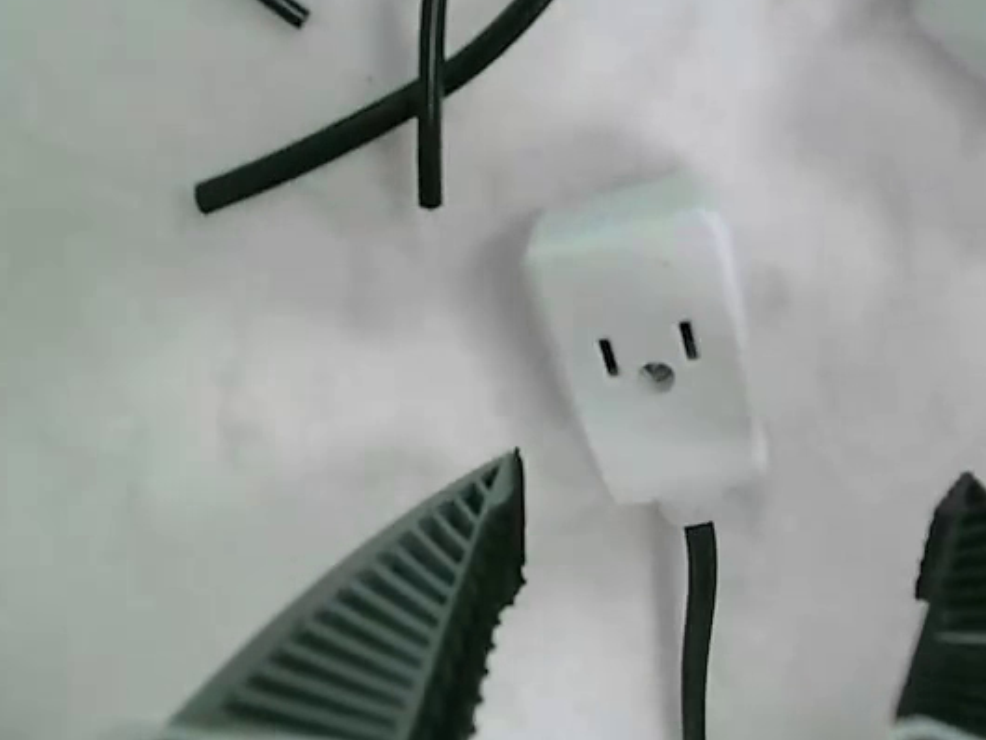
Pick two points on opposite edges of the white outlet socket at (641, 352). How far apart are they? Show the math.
Physical span ≈ 2.9 cm
Edges: (560, 374), (746, 325)
Apparent span = √((746 − 560)² + (374 − 325)²) = 192 px
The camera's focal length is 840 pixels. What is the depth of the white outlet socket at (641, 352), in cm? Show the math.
Depth = focal length × physical span ÷ apparent span = 840 × 2.9 ÷ 192 = 12.7 cm
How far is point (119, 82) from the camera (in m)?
0.13
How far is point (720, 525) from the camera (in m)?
0.16
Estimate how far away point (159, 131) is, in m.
0.13
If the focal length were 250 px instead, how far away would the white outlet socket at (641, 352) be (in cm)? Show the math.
Depth = focal length × physical span ÷ apparent span = 250 × 2.9 ÷ 192 = 3.8 cm
